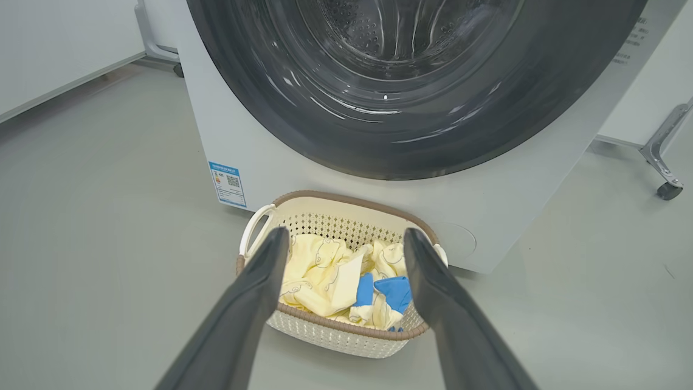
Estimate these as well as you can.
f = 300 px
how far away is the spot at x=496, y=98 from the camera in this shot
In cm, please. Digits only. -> 33.7
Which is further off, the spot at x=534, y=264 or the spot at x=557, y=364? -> spot at x=534, y=264
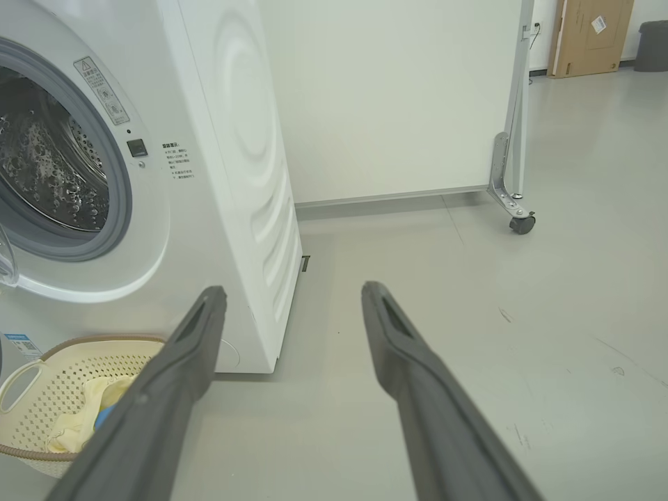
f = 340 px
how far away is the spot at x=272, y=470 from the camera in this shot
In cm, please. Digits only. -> 52.0
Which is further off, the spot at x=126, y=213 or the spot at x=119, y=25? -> spot at x=126, y=213
